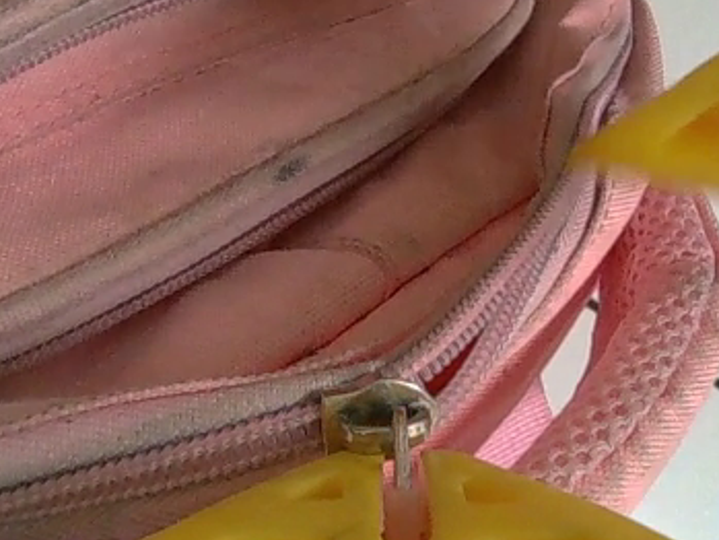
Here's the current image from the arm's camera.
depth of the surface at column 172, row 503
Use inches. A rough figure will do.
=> around 4 in
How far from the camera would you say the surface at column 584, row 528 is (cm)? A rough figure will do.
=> around 7 cm
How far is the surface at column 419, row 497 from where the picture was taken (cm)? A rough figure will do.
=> around 8 cm
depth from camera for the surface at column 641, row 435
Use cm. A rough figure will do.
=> around 11 cm
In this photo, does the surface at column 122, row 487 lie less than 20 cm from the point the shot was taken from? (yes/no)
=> yes
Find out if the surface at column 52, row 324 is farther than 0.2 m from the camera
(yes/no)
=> no
